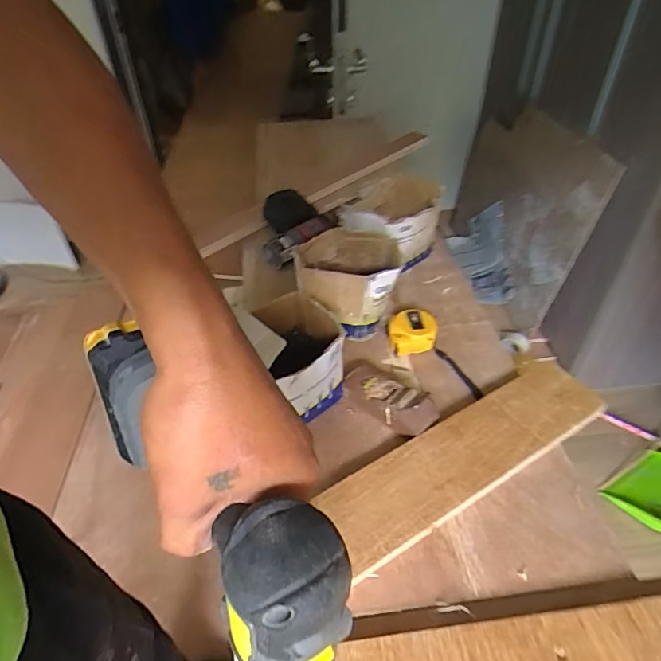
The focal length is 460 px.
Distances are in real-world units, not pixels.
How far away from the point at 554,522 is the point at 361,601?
7.56 inches

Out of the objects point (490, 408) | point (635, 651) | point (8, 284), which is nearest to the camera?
point (635, 651)

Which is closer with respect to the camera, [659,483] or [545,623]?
[545,623]

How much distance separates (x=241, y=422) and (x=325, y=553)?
2.60 inches

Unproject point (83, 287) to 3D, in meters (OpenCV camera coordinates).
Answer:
(-1.142, -0.197, 2.142)

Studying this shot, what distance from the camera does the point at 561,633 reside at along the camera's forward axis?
350 mm

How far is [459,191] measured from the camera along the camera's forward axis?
224.6 centimetres

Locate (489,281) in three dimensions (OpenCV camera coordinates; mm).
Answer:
(628, -194, 1834)

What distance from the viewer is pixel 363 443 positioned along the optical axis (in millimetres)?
498

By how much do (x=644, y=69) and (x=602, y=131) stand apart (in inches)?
6.53

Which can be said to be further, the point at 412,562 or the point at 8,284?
the point at 8,284

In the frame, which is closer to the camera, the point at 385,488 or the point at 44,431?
the point at 385,488

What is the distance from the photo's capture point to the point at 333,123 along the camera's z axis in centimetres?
123.2

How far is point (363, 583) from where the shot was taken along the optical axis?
39.8 cm

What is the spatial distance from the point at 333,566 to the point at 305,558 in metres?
0.01

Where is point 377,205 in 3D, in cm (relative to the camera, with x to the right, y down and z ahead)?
(7.5, -20.0, 73.9)

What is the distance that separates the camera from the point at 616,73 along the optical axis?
4.231 ft

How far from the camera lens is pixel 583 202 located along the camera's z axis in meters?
1.32

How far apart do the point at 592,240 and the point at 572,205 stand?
12.3cm

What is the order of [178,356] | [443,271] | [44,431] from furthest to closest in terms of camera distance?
[44,431] > [443,271] > [178,356]

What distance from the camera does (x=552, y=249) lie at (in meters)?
1.49

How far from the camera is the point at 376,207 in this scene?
74.1cm

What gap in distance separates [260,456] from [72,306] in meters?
2.23
